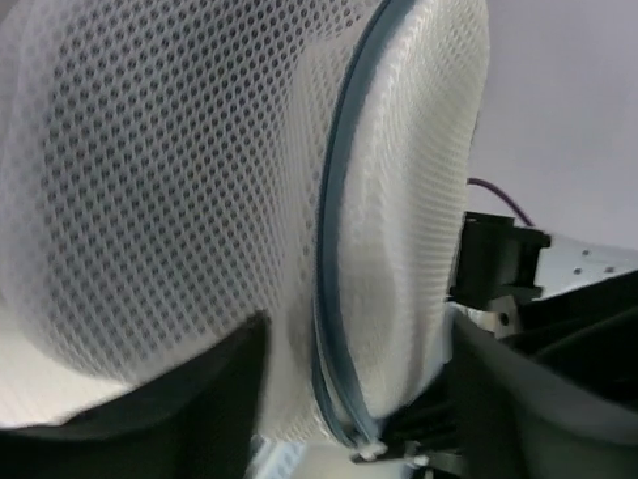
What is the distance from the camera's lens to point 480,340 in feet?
0.375

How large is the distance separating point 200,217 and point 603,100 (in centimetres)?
64.6

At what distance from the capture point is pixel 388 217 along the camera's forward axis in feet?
0.496

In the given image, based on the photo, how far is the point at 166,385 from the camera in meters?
0.094

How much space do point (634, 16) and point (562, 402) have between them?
650mm

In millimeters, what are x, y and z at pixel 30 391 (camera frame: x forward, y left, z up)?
(211, 116, -62)

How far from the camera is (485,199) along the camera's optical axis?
780 mm

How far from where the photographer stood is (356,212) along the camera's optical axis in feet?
0.461

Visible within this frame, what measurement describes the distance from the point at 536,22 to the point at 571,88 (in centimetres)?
9.4

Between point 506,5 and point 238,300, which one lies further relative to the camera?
point 506,5

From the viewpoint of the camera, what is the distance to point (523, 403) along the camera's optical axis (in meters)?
0.079

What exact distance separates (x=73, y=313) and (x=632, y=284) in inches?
6.97

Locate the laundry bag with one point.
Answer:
[183, 190]

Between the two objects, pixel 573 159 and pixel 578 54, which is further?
pixel 573 159

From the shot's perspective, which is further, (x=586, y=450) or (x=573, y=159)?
(x=573, y=159)

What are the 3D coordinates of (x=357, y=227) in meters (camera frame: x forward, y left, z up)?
(0.142, -0.010, 0.003)

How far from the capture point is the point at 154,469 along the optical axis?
7.1 cm

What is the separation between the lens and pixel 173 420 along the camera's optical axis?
0.255ft
